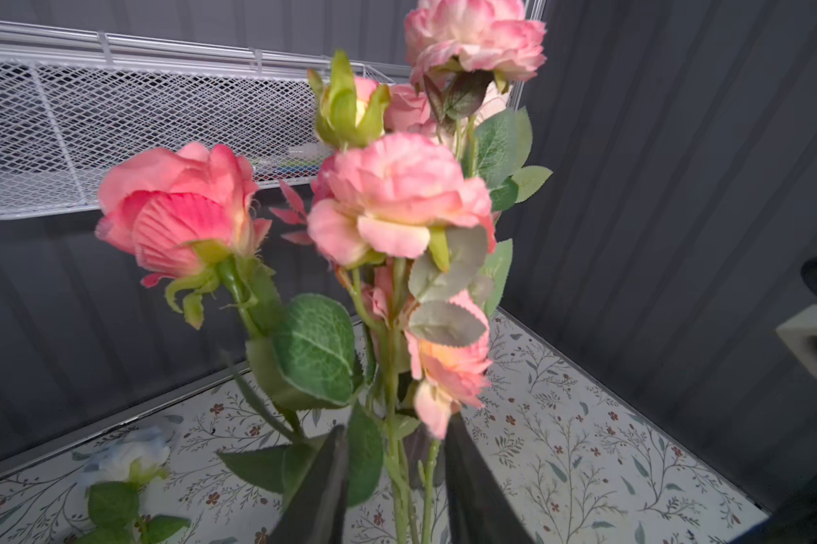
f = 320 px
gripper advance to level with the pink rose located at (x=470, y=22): 11.7 centimeters
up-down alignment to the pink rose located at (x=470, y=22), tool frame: up by 11.2 centimeters
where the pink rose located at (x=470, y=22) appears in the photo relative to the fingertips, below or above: above
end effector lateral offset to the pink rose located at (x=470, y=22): right by 3.7 centimeters
